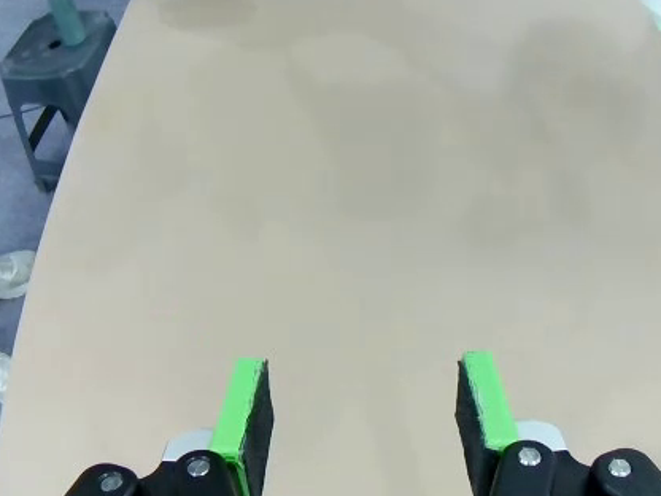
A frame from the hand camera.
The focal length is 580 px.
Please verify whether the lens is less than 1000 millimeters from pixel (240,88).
Yes
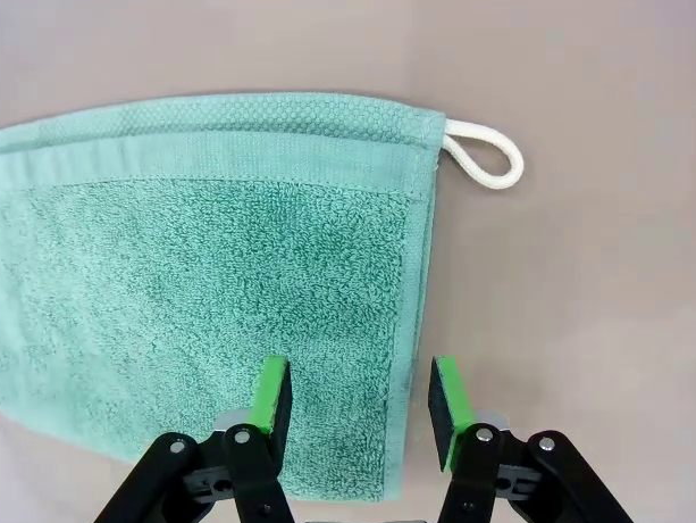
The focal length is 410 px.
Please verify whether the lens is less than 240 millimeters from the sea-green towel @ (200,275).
Yes
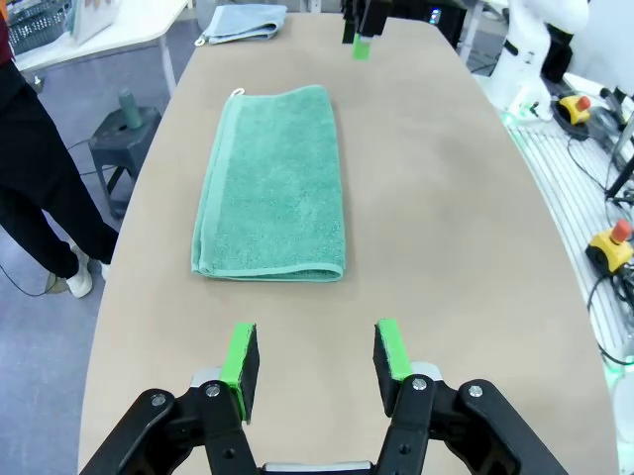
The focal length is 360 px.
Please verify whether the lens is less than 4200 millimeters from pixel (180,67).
Yes
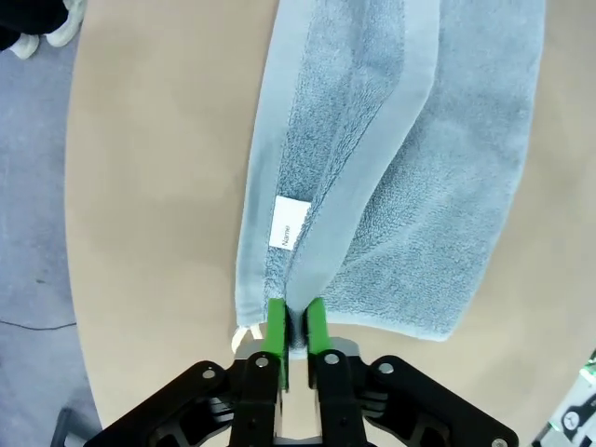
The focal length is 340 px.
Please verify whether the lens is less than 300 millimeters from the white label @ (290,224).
Yes
